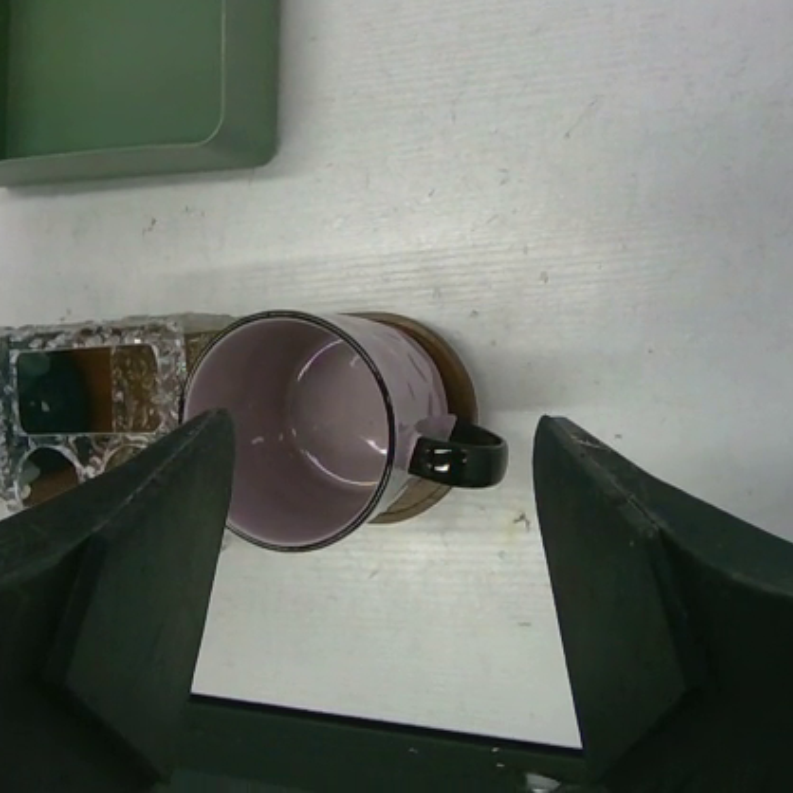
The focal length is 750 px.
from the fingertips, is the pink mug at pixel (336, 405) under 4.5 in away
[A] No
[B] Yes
A

